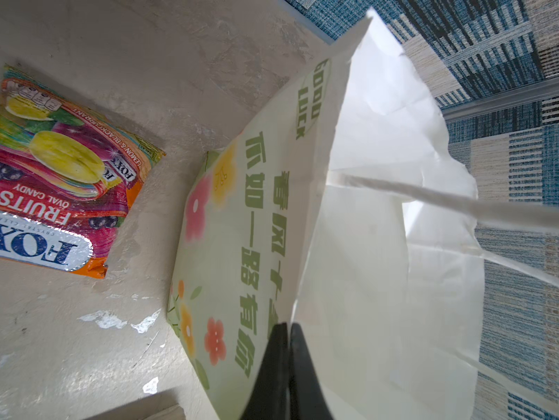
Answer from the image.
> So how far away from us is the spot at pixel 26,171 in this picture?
It's about 19.7 cm away.
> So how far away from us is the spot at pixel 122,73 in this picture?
It's about 26.4 cm away.
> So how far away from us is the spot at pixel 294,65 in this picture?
It's about 40.4 cm away.
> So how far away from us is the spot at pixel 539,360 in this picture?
It's about 53.8 cm away.
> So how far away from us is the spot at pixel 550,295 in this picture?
It's about 53.0 cm away.
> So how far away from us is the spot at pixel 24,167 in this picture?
It's about 19.6 cm away.
